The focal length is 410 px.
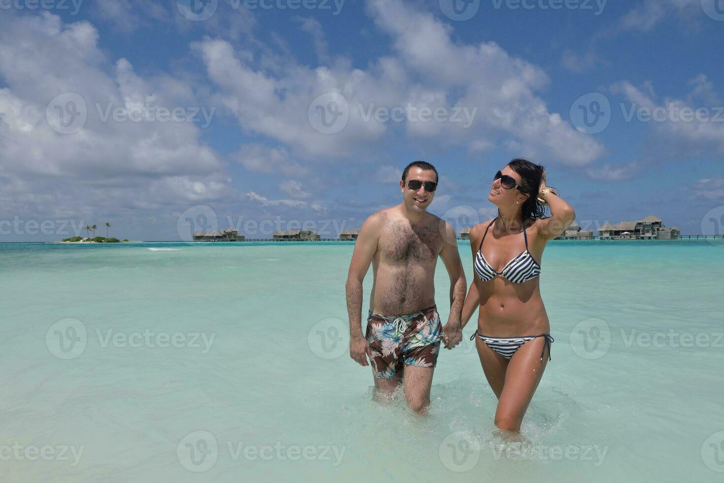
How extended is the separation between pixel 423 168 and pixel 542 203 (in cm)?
90

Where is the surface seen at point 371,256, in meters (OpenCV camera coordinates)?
(0.08, 0.12, 3.40)

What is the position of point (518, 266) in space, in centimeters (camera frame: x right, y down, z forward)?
(107, 17, 282)

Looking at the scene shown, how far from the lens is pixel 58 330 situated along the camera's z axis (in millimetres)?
6816

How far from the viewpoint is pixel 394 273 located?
3.38m

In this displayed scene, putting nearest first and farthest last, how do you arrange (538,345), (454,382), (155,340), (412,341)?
(538,345), (412,341), (454,382), (155,340)

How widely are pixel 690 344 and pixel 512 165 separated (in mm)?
5212

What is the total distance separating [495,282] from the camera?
9.76 ft

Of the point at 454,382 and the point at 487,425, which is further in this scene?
the point at 454,382

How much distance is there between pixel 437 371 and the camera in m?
5.16

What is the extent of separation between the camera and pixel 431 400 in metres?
3.96

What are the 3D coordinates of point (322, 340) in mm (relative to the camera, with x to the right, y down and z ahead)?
(-632, 1584, 6648)

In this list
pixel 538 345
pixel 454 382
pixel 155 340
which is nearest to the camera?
pixel 538 345

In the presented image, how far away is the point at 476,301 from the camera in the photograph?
3.26 m

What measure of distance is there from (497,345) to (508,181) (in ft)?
3.81

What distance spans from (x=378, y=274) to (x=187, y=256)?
31864mm

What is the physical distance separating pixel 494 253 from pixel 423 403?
1.35 meters

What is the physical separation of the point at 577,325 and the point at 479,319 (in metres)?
5.22

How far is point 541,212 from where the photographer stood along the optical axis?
297 centimetres

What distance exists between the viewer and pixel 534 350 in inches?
110

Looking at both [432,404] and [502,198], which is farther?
[432,404]

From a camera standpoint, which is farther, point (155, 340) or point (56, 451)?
point (155, 340)

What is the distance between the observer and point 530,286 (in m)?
2.88
